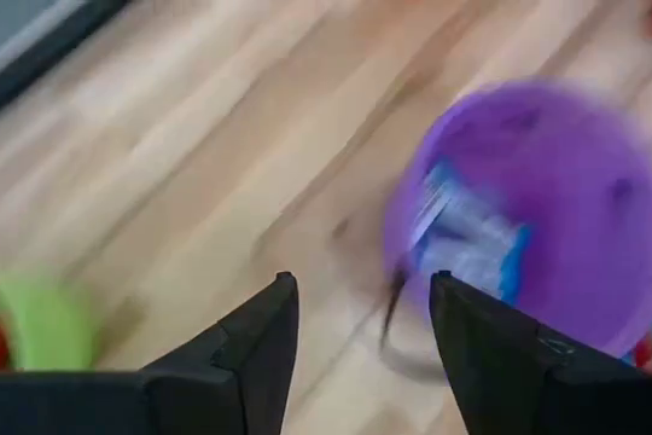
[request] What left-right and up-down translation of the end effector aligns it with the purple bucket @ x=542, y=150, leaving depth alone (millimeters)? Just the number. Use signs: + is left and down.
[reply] -152, -4
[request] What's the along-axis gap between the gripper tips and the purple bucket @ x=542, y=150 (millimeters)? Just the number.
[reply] 204
